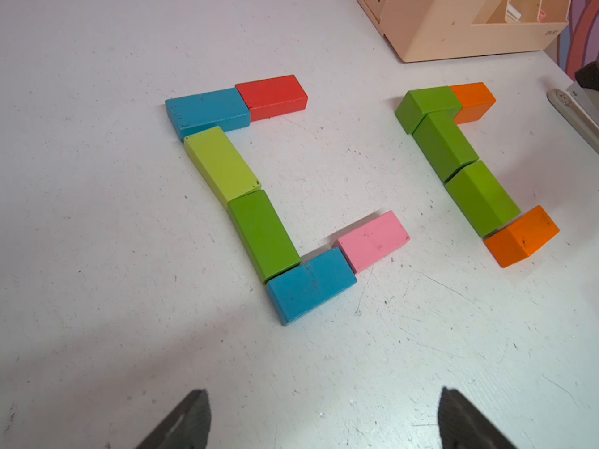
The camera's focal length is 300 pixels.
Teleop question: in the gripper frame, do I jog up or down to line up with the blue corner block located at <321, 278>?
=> down
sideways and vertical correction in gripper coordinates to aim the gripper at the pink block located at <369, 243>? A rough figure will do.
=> right by 4 cm and down by 2 cm
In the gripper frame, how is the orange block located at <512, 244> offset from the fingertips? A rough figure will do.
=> right by 17 cm, down by 4 cm and forward by 18 cm
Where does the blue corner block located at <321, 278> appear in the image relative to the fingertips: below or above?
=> above
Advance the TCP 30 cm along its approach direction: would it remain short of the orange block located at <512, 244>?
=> no
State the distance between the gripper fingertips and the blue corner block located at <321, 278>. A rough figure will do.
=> approximately 12 cm
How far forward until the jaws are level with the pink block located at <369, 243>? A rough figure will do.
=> approximately 15 cm
